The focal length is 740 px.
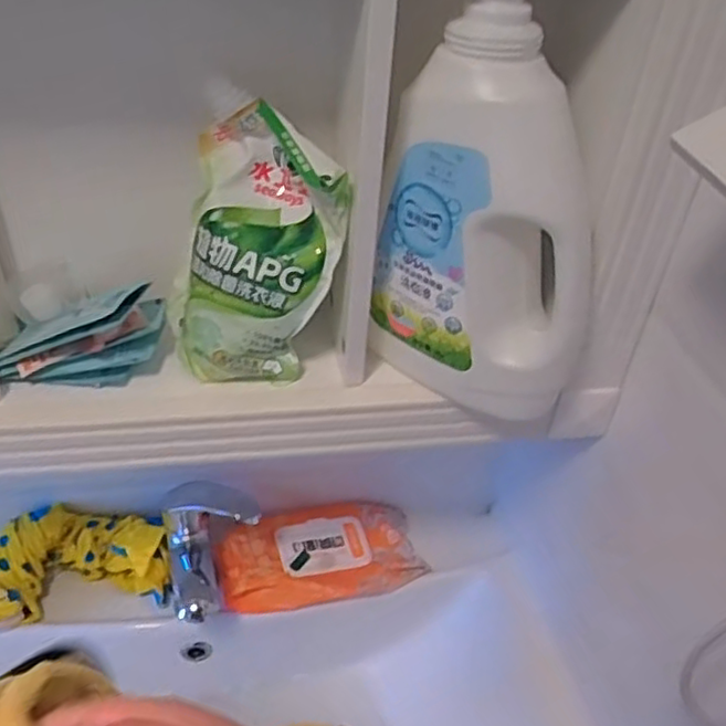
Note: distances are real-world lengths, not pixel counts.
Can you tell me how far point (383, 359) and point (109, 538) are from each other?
37.2cm

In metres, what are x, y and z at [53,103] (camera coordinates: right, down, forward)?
(-0.251, -0.210, 0.605)

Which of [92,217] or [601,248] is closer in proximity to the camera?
[601,248]

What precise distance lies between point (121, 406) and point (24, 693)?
262mm

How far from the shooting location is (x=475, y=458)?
90.8cm

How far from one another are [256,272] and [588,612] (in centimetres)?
45.3

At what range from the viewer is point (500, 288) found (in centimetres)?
50.0

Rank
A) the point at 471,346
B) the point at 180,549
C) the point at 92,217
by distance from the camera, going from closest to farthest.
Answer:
1. the point at 471,346
2. the point at 92,217
3. the point at 180,549

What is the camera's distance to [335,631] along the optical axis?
0.84 metres

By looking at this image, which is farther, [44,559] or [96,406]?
[44,559]

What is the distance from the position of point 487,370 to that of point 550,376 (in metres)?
0.05

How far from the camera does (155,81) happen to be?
585mm

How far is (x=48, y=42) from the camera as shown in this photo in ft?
1.91

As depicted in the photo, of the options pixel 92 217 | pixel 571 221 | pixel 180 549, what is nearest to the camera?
pixel 571 221

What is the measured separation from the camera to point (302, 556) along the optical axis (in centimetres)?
79.1

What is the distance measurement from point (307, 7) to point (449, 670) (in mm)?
666

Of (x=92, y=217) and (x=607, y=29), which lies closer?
(x=607, y=29)

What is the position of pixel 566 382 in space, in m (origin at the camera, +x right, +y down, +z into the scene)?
(0.155, 0.015, 0.572)

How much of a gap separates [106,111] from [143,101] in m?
0.03

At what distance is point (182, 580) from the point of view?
0.69 meters

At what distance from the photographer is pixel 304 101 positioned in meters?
0.56

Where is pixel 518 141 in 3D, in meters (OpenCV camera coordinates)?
(0.096, -0.135, 0.462)

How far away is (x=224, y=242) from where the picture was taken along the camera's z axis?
21.01 inches
